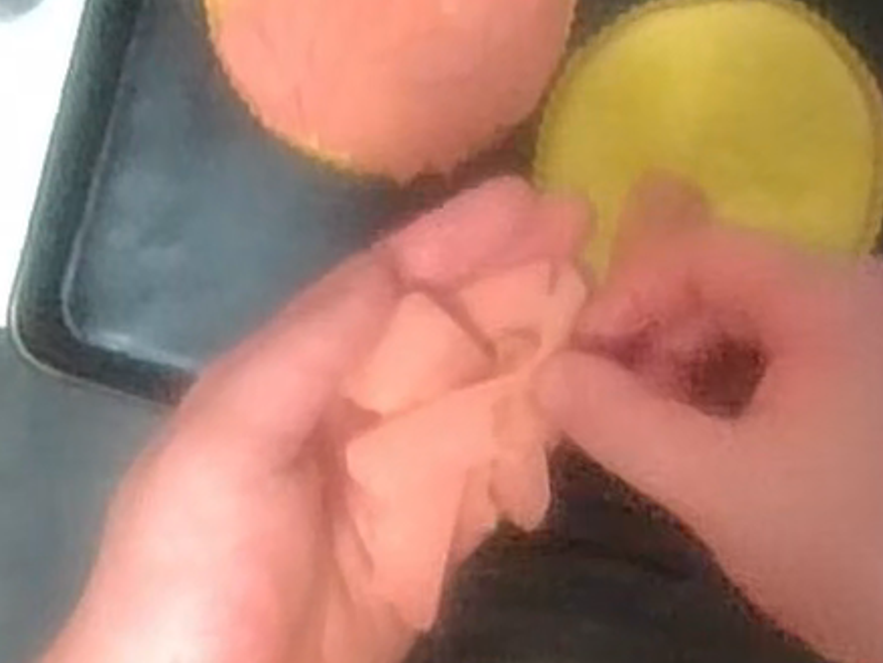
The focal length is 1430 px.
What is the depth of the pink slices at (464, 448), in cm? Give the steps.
Endpoints: (483, 276), (420, 636)
Physical span: about 9.8 cm
Span in pixels = sqrt((483 - 420)^2 + (636 - 276)^2) = 365 px
Depth = focal length * physical span / span in pixels = 1430 * 9.8 / 365 = 38.4 cm
